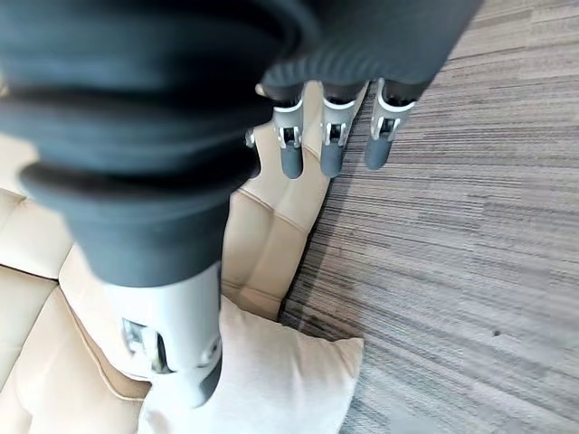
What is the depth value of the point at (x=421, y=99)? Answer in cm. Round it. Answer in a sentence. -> Measured from the camera, the point at (x=421, y=99) is 79 cm away.
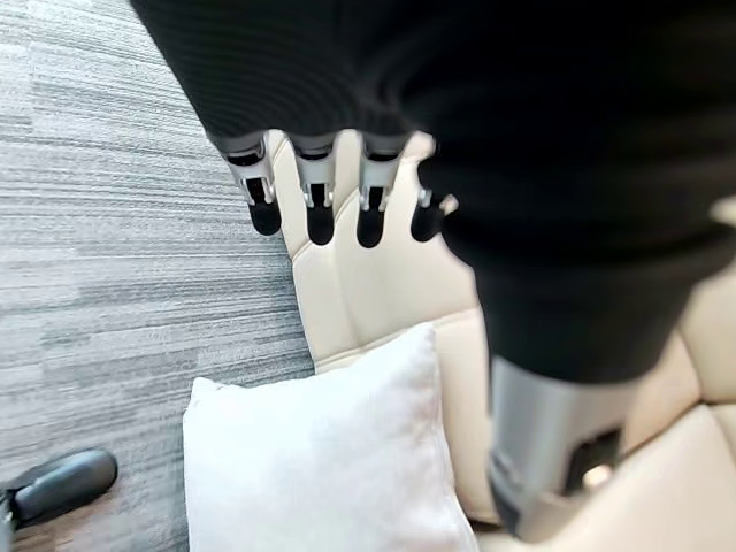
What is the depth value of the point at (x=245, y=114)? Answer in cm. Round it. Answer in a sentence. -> Measured from the camera, the point at (x=245, y=114) is 8 cm away.
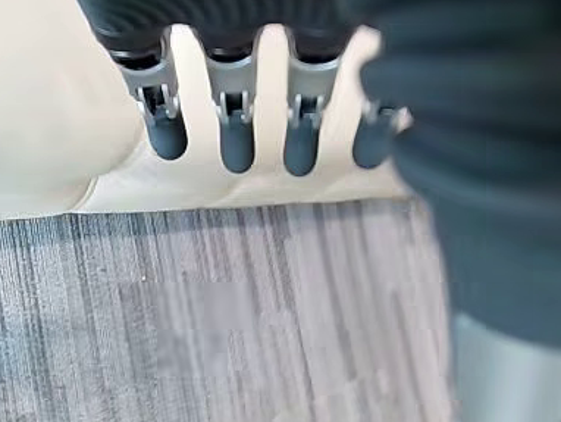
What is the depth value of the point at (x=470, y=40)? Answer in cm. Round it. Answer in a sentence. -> Measured from the camera, the point at (x=470, y=40) is 5 cm away.
